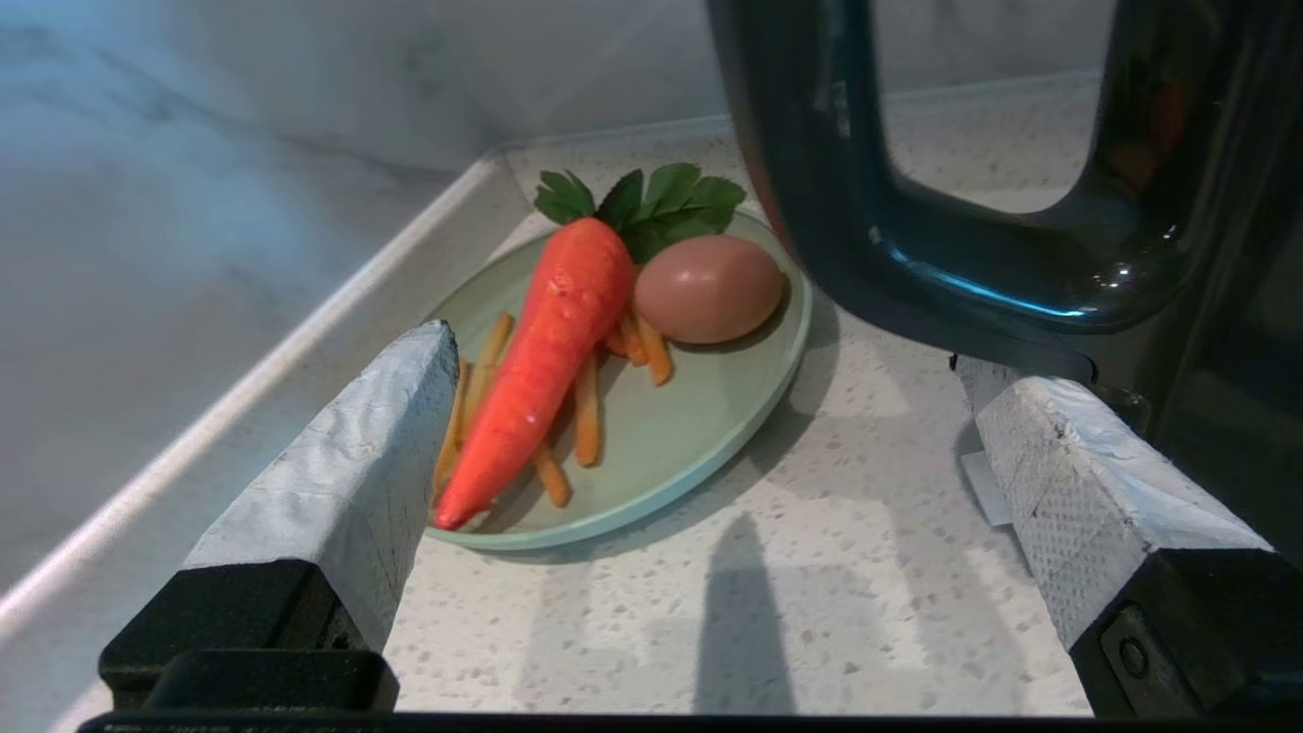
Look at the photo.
need width of the brown egg
Give it in meters.
=> approx. 0.05 m
How much distance lies between the carrot and the brown egg, point to point, in meters?
=> approx. 0.07 m
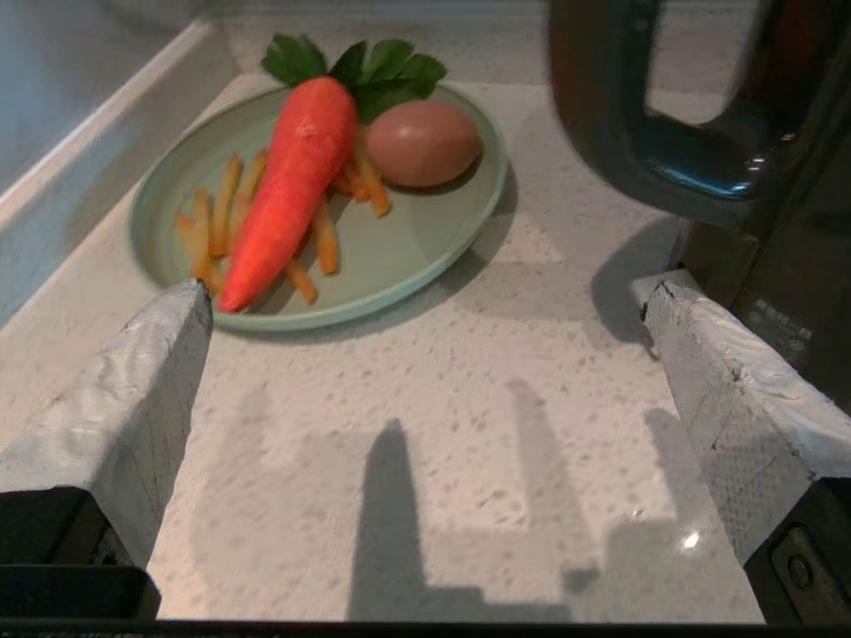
need width of the egg
Give it in meters.
=> approx. 0.06 m
How much distance lies between the egg and the carrot, point to point, in meters?
=> approx. 0.07 m
